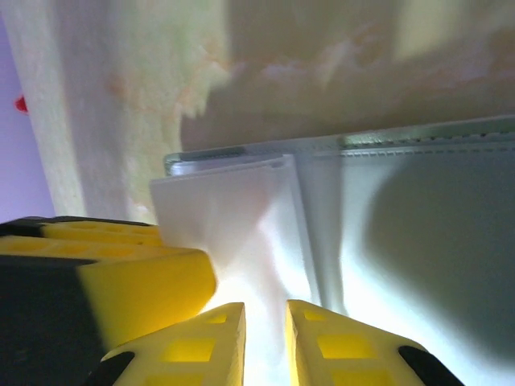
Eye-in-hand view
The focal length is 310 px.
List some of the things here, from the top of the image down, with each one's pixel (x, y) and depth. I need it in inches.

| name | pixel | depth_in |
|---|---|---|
| red object | [20, 103] | 21.1 |
| white plastic packet | [249, 218] | 4.0 |

